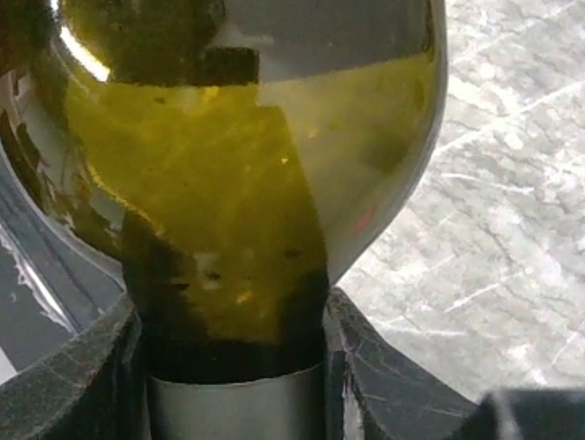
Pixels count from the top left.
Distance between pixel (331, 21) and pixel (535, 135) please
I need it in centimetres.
Just about 29.2 centimeters.
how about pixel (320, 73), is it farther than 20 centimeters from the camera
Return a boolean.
false
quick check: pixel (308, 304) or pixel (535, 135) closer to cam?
Closer: pixel (308, 304)
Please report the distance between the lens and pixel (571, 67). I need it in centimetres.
Looks like 35.4 centimeters.
